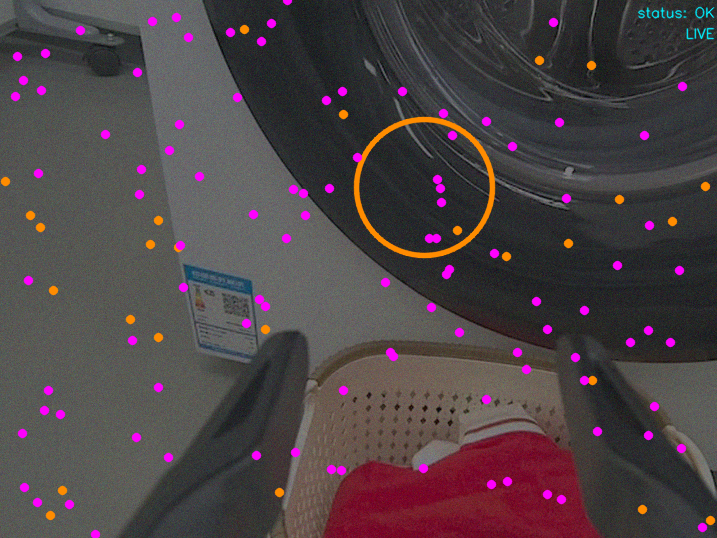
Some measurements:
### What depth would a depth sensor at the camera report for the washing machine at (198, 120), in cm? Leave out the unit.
44.9

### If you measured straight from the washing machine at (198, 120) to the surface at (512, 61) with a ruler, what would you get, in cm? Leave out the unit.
21.5

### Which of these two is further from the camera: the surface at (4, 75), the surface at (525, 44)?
surface at (4, 75)

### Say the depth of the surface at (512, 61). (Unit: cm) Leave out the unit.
37.8

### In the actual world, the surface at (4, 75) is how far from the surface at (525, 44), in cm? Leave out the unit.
92.5

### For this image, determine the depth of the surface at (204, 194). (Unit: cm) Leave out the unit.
49.2

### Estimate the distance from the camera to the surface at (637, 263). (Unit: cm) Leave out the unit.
36.9

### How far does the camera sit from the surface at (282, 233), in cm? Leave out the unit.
48.8

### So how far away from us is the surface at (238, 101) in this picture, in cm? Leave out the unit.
42.8

